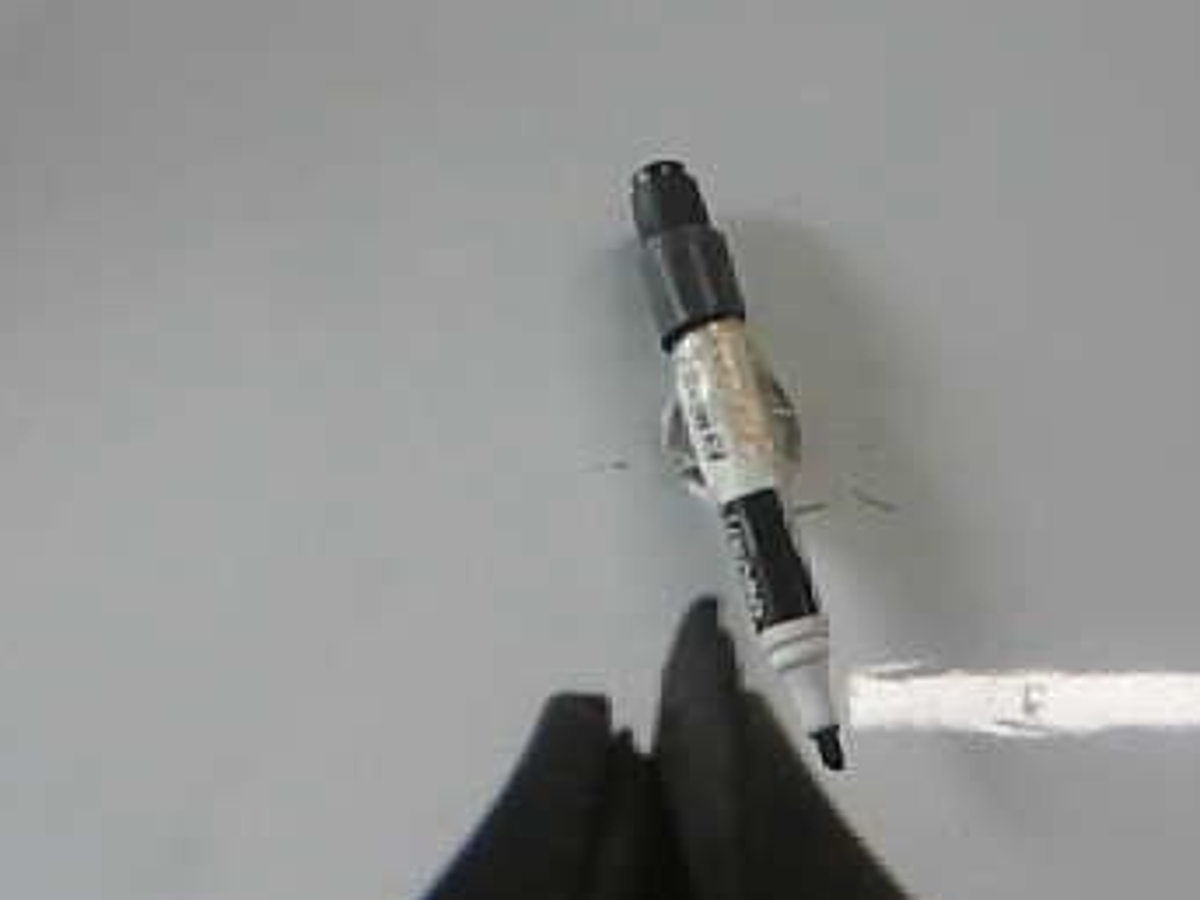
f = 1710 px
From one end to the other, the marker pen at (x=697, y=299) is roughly 5.3 inches.
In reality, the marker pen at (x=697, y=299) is 0.7 inches wide.
